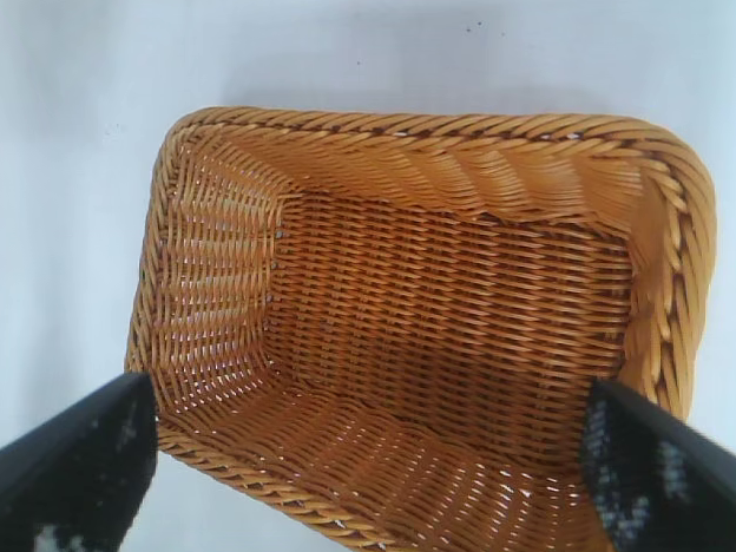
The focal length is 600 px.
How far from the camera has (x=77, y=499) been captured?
0.092m

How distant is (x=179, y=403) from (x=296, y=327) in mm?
80

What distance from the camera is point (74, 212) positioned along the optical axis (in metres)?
0.503

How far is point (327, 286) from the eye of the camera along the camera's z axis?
0.361m

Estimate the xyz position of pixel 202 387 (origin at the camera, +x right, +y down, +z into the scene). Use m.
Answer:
(-0.098, 0.066, 0.357)

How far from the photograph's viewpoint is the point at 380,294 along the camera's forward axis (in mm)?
341

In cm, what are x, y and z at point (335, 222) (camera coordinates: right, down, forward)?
(-2.0, -3.2, 35.9)

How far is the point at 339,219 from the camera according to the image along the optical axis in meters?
0.358

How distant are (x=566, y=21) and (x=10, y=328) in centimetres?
52.3

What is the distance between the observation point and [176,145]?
0.319 metres

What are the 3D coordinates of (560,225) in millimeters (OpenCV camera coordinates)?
(92, -24, 289)

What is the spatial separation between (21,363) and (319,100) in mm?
372

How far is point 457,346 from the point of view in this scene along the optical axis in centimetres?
31.5

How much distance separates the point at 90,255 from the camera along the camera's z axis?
0.491 metres

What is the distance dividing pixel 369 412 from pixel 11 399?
0.384 metres

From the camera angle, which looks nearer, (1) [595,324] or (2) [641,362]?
(2) [641,362]

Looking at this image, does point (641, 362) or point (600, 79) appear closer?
point (641, 362)

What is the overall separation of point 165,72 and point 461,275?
0.285 metres

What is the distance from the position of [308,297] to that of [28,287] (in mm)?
313

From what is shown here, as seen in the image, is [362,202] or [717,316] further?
[362,202]

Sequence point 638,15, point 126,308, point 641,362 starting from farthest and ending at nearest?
point 126,308 → point 638,15 → point 641,362

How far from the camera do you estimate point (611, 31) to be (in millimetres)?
287

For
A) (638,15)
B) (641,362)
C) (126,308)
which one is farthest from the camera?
(126,308)
